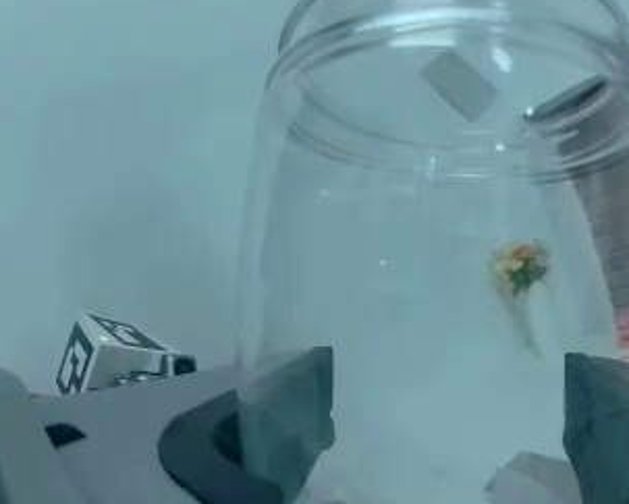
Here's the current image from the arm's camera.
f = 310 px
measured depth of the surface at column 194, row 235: 59 cm
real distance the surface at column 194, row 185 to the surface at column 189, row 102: 17 cm
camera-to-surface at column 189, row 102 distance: 62 cm
